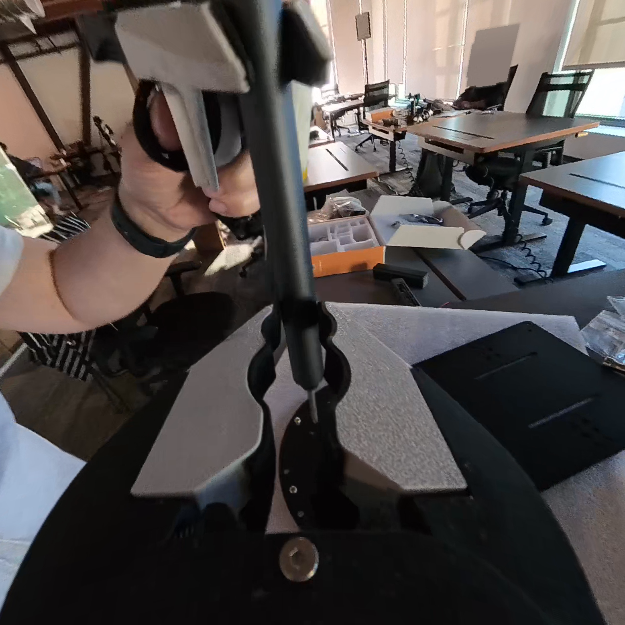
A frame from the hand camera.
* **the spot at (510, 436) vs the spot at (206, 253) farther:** spot at (206, 253)
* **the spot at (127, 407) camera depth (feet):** 5.8
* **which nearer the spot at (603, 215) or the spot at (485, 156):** spot at (603, 215)
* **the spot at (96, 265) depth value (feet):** 1.0
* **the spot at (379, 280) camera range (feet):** 3.7
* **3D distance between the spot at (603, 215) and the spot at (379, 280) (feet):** 3.7
